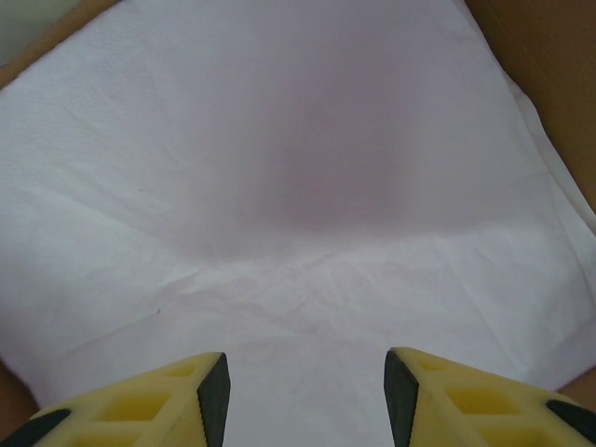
Give me the range from the camera to the napkins near (279, 185). Roughly is fine.
=> 13 centimetres
What depth would a depth sensor at the camera report for the spot at (228, 204)? Roughly is fine.
=> 13 centimetres
Can you tell how far the spot at (39, 121) is from the camera? Roughly is fine.
=> 12 centimetres
Tell me if the spot at (193, 26) is nearer to the camera than 30 centimetres. Reply YES or NO.
=> YES
How far away does the spot at (283, 324) sit from the point where this was shot? Roughly is fine.
=> 13 centimetres
So how far is the spot at (91, 263) from the napkins near (279, 185)? Roughly is fine.
=> 7 centimetres
